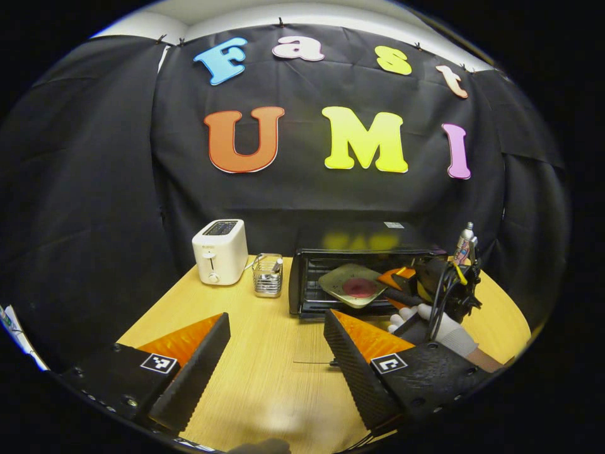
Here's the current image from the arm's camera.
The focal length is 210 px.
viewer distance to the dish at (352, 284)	17 in.
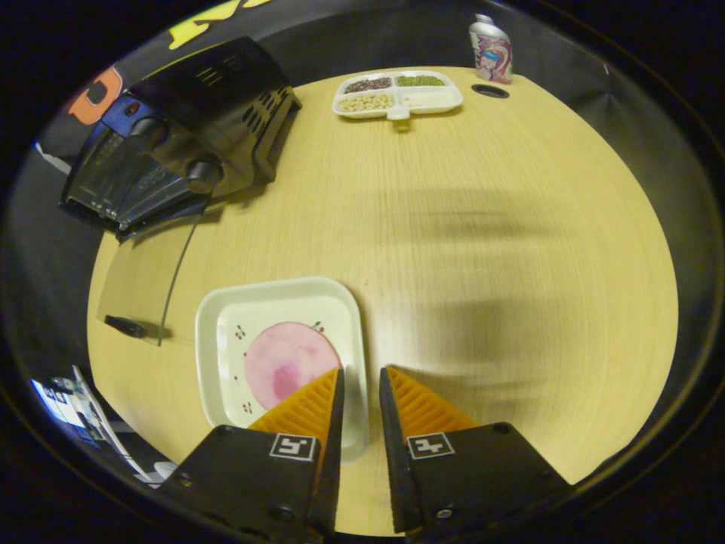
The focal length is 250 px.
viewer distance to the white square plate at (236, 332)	7 in.
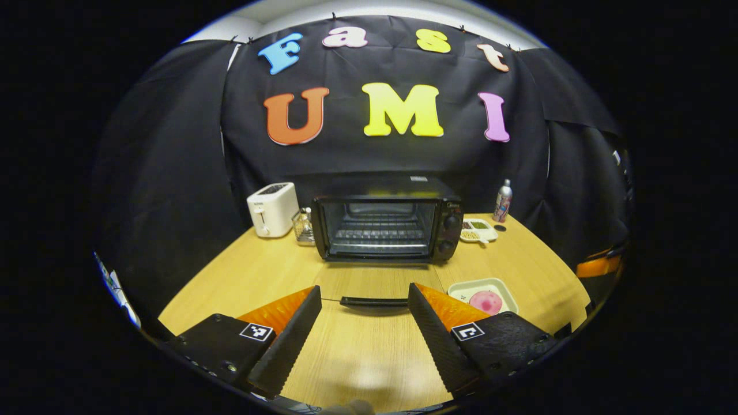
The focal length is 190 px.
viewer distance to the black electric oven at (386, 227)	21 in.
